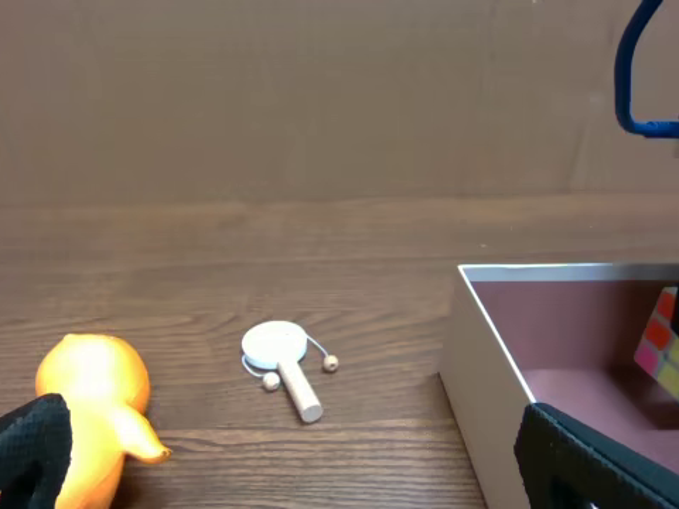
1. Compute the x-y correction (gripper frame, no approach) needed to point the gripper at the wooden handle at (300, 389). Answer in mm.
Right 1 millimeter; down 141 millimeters
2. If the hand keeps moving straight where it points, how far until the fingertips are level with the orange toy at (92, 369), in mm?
Roughly 137 millimeters
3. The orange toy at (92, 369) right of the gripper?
No
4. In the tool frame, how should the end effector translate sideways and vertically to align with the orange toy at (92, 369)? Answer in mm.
Left 119 millimeters, down 102 millimeters
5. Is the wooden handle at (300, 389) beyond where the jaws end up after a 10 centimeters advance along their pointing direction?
Yes
